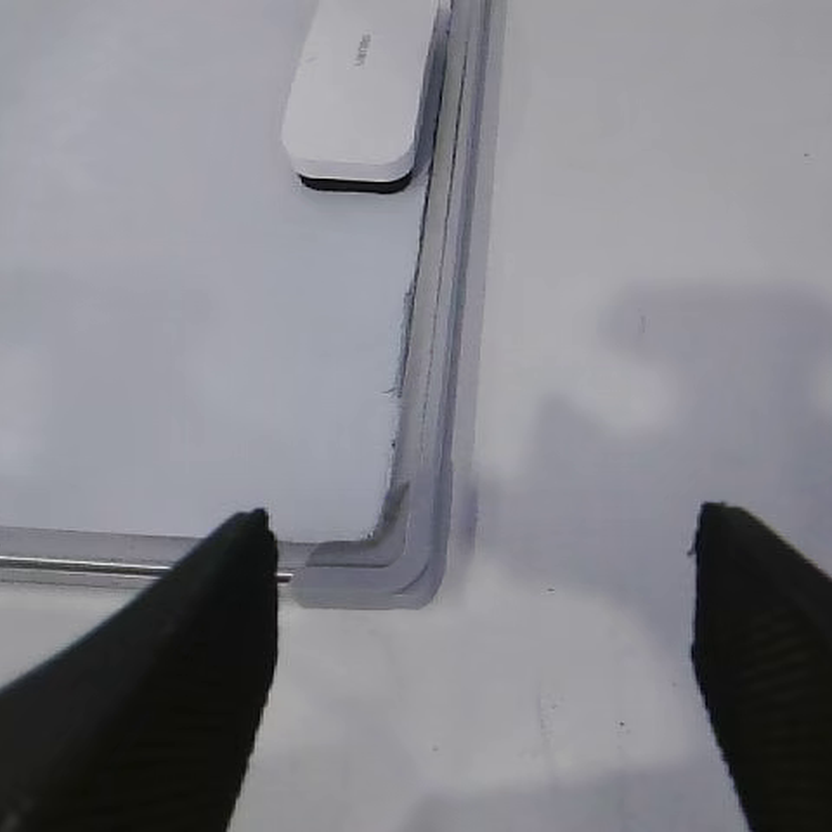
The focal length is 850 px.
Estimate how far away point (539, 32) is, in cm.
48.2
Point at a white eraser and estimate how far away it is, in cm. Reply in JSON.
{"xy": [359, 85], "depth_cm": 40.4}
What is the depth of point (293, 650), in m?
0.299
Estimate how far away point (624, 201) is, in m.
0.412
